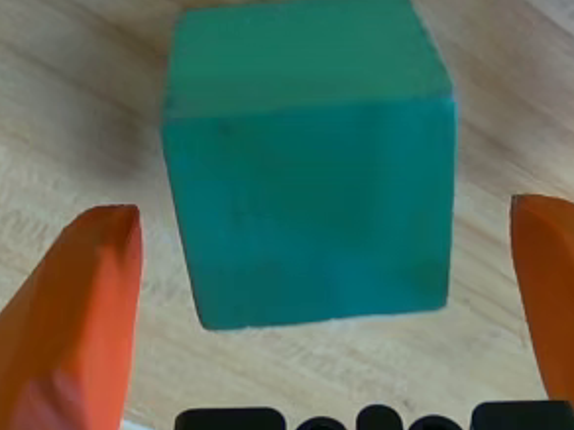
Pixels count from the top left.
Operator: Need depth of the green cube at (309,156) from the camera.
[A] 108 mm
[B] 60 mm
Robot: A
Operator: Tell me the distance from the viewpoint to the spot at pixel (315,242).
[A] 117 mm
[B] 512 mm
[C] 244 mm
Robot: A
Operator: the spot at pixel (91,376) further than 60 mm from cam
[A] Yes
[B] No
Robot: A
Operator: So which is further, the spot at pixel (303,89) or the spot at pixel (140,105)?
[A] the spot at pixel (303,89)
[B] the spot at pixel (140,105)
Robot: B
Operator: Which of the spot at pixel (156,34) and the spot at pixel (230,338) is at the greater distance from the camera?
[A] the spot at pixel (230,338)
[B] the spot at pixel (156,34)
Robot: A
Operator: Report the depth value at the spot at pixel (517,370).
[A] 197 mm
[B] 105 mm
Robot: A
